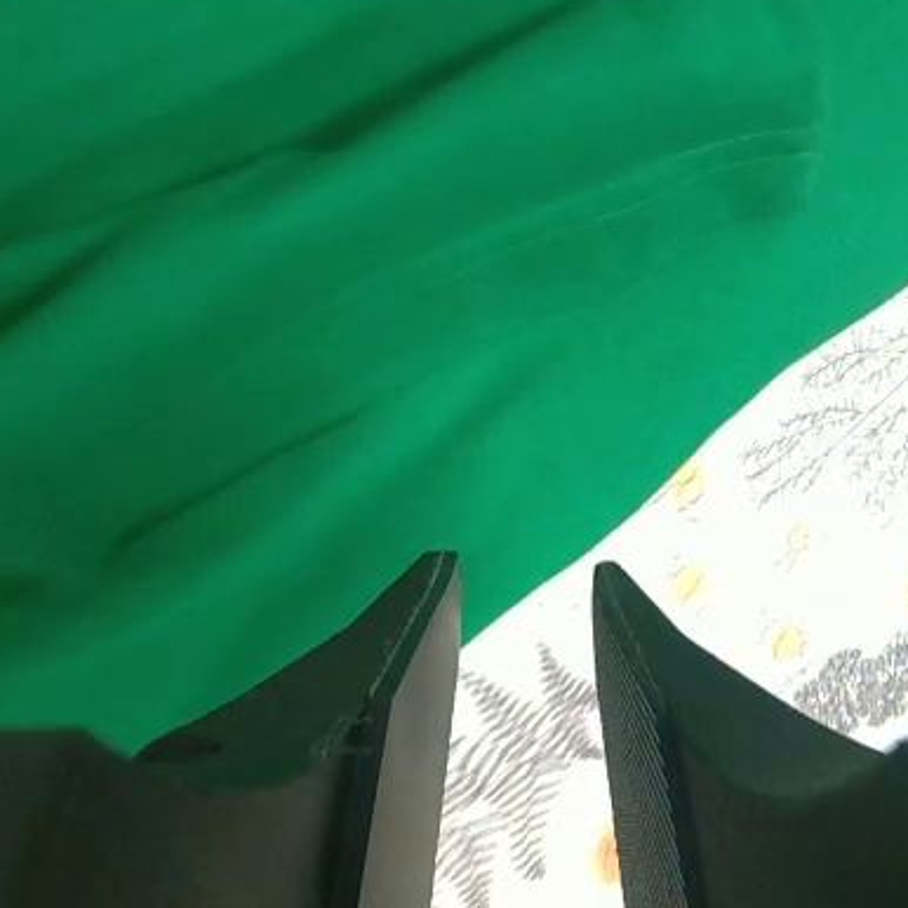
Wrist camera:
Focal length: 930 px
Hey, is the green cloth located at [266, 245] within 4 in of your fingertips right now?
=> yes
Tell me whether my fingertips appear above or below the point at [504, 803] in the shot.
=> above
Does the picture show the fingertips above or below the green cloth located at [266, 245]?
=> below
